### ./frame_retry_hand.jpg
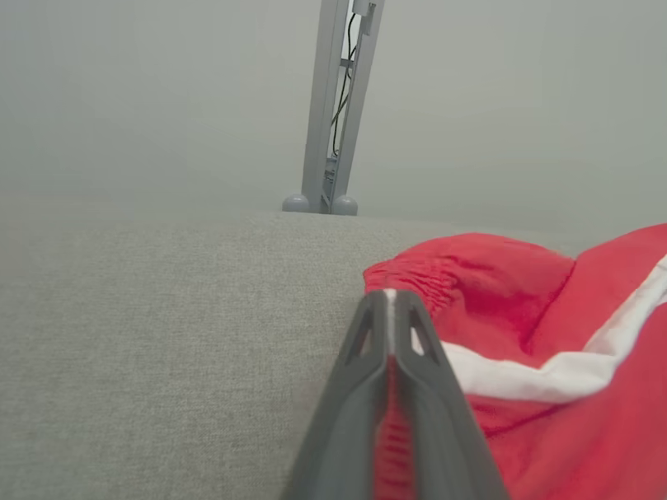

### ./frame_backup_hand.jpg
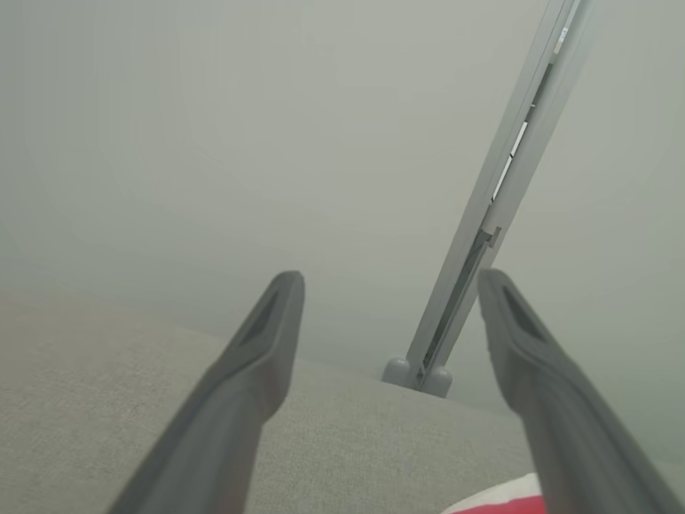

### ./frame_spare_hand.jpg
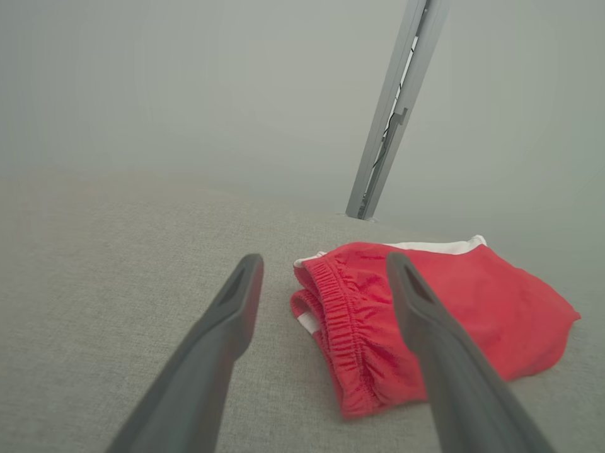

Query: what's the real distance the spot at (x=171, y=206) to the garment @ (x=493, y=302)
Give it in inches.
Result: 13.6 inches.
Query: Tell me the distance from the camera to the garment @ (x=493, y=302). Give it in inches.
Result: 10.3 inches.
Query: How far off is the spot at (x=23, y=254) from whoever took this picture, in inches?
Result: 10.2 inches.
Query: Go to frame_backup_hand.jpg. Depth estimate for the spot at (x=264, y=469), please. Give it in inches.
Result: 11.9 inches.
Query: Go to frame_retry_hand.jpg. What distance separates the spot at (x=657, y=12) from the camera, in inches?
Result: 19.1 inches.
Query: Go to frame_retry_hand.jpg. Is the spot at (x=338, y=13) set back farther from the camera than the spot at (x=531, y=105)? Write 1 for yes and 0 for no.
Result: 0
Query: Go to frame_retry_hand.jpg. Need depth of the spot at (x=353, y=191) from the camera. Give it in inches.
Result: 24.8 inches.
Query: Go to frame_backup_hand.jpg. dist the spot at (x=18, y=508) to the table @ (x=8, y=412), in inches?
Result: 3.0 inches.
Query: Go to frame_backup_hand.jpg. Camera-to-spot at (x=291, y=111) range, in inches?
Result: 23.1 inches.
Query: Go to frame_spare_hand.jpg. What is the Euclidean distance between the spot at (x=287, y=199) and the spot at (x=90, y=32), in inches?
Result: 19.3 inches.
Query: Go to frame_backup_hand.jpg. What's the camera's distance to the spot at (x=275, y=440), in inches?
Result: 12.9 inches.
